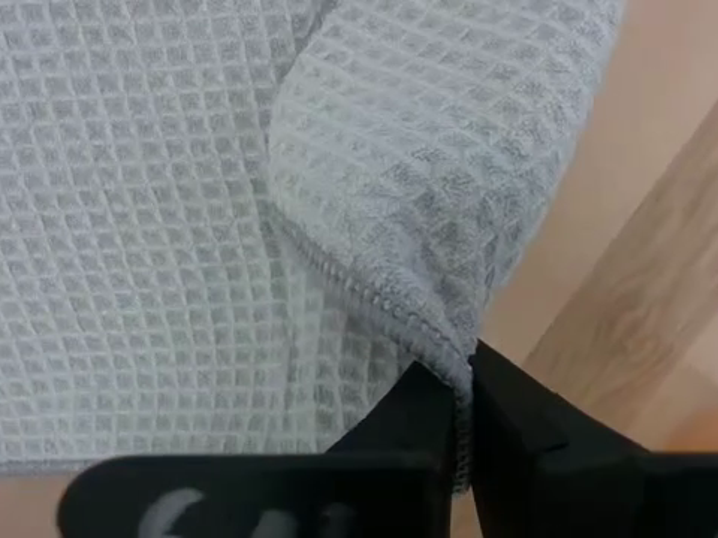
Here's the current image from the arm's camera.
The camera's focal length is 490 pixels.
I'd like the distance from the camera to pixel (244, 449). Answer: 0.163 m, roughly.
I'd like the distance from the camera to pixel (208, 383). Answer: 0.163 m, roughly.
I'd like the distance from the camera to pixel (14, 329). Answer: 0.164 m, roughly.
